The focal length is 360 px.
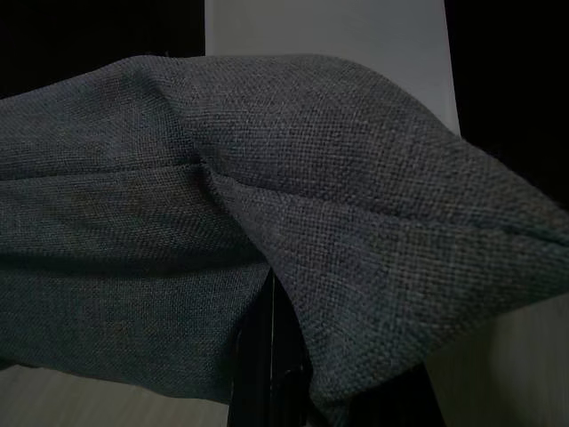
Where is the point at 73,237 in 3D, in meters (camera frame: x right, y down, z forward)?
(-0.058, 0.008, 0.099)

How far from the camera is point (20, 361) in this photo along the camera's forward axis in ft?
0.415

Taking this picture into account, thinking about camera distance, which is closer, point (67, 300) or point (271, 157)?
point (271, 157)

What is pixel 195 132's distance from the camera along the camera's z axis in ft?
0.262

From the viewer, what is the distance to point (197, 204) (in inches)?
3.50

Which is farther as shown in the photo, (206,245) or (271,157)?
(206,245)

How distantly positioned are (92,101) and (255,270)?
0.069 meters

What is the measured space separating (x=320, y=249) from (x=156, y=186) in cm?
4.7

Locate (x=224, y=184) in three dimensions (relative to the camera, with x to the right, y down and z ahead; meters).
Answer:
(-0.013, -0.005, 0.080)

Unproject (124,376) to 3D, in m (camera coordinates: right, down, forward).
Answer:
(-0.051, 0.053, 0.114)

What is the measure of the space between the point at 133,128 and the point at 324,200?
58 mm

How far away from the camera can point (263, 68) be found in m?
0.081

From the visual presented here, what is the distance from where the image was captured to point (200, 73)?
8.6 centimetres

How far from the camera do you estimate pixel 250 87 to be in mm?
77

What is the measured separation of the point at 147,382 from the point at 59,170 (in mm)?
68

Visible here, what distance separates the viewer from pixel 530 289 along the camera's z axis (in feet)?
0.183

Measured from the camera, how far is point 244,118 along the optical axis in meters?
0.072

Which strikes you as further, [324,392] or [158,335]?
[158,335]

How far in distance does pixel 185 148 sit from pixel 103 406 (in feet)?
3.186

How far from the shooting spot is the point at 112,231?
0.311 ft

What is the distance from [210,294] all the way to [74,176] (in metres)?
0.048
